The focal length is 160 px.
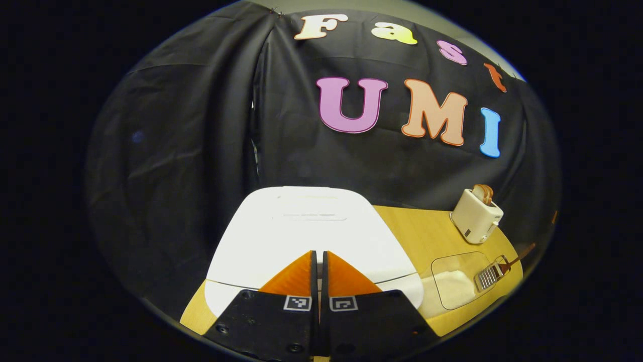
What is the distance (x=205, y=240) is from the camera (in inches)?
17.39

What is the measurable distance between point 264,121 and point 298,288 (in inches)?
26.76

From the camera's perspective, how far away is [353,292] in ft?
0.254

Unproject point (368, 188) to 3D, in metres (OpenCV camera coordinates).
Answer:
(0.210, 0.017, 0.691)

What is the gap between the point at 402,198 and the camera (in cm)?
67.3

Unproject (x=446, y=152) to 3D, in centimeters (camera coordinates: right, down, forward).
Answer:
(53.7, -15.8, 52.4)

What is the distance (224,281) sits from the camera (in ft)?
0.358

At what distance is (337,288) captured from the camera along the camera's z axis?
0.083 m

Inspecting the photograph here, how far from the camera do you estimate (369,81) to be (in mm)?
490

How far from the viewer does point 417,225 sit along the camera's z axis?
48.8cm

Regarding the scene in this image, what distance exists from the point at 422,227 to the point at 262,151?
2.383 ft

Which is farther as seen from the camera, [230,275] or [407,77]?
[407,77]

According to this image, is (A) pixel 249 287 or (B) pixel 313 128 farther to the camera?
(B) pixel 313 128

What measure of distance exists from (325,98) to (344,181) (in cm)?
41.5

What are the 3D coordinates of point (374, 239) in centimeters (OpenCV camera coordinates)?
(7.3, 8.5, 20.0)

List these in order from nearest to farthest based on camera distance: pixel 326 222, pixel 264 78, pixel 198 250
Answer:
pixel 326 222 → pixel 198 250 → pixel 264 78

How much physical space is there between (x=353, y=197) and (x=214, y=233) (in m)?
0.562

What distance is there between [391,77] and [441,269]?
0.762 metres

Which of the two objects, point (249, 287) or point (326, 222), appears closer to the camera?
point (249, 287)

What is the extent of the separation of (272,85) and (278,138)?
27.5 centimetres

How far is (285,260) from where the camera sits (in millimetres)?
158

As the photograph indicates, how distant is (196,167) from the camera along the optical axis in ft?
1.307

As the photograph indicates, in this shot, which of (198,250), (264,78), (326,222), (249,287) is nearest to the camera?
(249,287)
